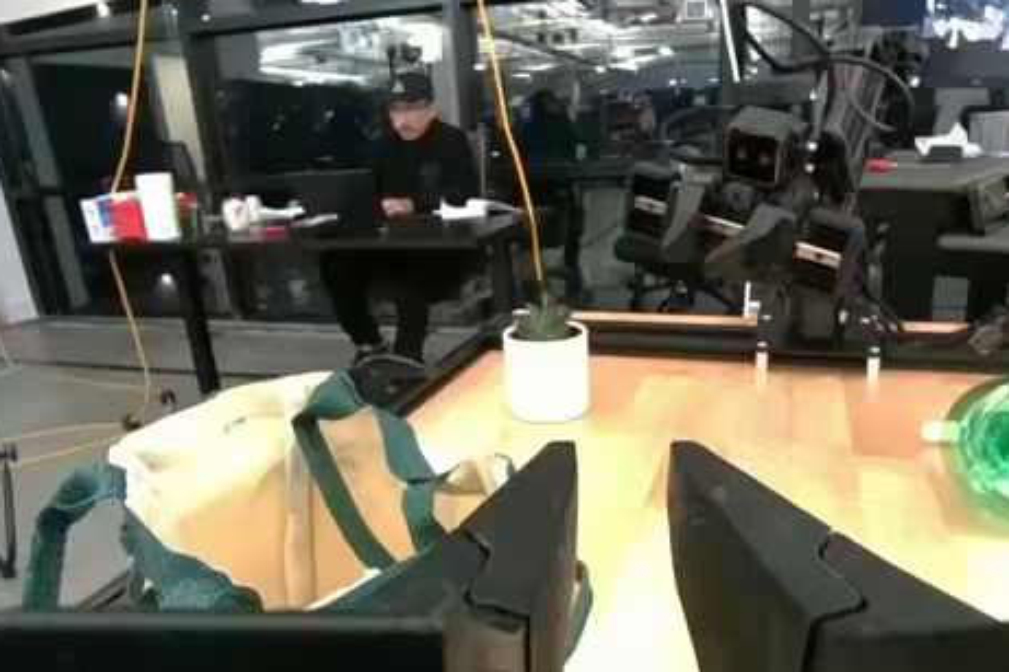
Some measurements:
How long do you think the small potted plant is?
approximately 0.116 metres
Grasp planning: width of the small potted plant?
approximately 0.072 metres
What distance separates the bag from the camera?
approximately 0.313 metres
